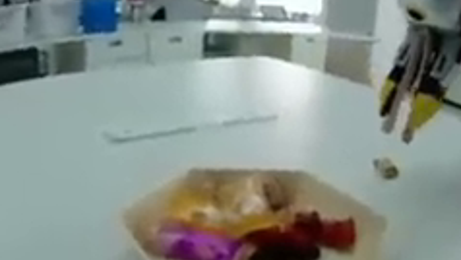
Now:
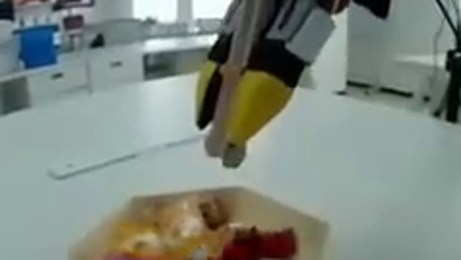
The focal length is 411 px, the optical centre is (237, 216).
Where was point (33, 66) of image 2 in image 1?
[92, 32]
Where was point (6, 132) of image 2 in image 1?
[62, 92]
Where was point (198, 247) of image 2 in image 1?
[259, 225]
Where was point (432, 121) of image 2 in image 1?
out of view
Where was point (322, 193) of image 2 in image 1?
[379, 190]
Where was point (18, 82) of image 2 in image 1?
[75, 45]
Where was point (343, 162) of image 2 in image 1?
[401, 162]
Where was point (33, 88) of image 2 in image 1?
[91, 52]
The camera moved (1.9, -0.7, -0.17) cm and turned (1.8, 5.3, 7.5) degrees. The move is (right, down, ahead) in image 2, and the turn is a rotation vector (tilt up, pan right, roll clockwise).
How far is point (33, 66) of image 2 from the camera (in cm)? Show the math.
In image 1: (92, 32)
Lens distortion: too large to triangulate
Estimated depth ≈ 218.5 cm
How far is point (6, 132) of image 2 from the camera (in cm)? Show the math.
In image 1: (62, 92)
Lens distortion: too large to triangulate
Estimated depth ≈ 79.9 cm
